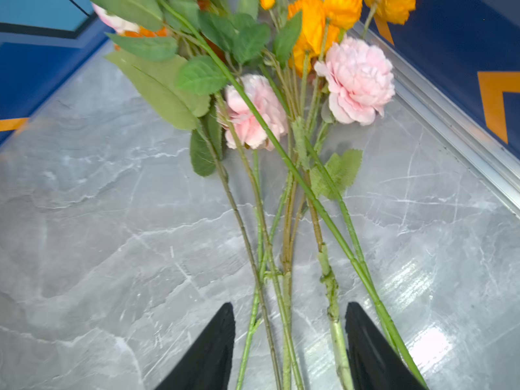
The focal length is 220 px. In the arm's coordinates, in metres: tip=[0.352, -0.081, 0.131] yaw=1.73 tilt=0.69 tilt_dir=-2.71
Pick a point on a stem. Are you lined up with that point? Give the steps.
Stem: pixel (201, 132)
Going straight down, the gripper lands at: (315, 269)
Offset right in the image ≈ -0.109 m
Offset up in the image ≈ 0.128 m
Image right, in the arm's axes = (cos(yaw), sin(yaw)) = (cos(1.73), sin(1.73)) = (-0.159, 0.987)
Image up, in the arm's axes = (-sin(yaw), cos(yaw)) = (-0.987, -0.159)
Move = offset right × image right + offset up × image up = -0.109 × (-0.159, 0.987) + 0.128 × (-0.987, -0.159) = (-0.109, -0.128) m
Target = tip + move = (0.352, -0.081) + (-0.109, -0.128) = (0.243, -0.209) m
Length of the move = √((-0.109)² + (-0.128)²) = 0.168 m
Lined up (within 0.02 m)? 0.168 ≥ 0.02, so no
